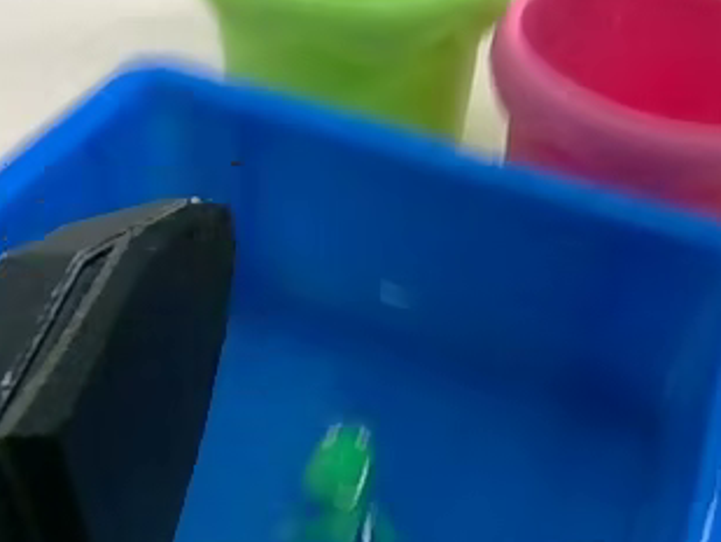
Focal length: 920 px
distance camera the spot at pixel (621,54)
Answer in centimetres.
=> 33
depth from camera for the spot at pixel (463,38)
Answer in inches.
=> 12
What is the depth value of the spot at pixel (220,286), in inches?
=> 4
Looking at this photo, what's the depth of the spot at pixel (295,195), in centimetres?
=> 27
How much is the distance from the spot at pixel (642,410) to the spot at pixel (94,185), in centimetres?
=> 17
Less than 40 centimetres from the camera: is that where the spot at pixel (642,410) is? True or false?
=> true
